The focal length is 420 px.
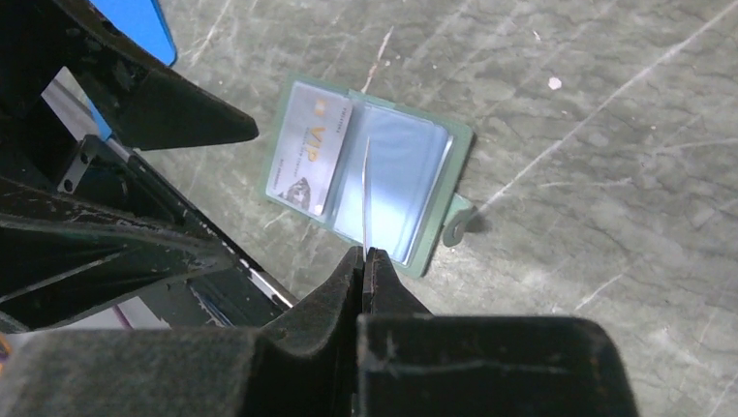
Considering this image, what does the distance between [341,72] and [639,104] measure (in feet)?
0.640

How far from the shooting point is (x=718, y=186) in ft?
0.632

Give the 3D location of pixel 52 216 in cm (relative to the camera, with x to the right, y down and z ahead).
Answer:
(-10.4, 0.3, 14.2)

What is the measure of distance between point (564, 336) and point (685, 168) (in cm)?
22.1

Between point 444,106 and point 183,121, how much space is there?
154 mm

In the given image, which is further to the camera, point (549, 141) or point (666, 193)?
point (549, 141)

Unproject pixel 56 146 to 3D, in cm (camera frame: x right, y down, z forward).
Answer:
(-15.3, -3.0, 21.0)

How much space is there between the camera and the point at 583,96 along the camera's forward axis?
0.223 metres

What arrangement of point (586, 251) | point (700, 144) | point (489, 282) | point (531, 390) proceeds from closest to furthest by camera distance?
point (531, 390), point (700, 144), point (586, 251), point (489, 282)

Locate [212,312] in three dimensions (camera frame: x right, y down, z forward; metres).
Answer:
(-0.143, 0.095, 0.391)

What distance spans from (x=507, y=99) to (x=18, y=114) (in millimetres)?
239

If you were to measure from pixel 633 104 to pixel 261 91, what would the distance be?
0.899 ft

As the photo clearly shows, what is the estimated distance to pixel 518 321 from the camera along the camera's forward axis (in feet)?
0.110

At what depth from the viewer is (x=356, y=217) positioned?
295mm

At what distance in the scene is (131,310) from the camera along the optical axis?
0.472m

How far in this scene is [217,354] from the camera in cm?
3.3

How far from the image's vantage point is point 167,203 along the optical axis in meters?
0.429

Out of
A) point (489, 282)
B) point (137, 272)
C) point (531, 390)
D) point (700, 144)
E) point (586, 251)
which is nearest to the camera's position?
point (531, 390)

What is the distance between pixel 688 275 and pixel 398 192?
16.5 cm

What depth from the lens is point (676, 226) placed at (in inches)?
7.96

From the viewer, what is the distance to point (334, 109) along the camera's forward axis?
301mm

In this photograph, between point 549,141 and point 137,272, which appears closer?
point 137,272

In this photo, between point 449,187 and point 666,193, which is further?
point 449,187
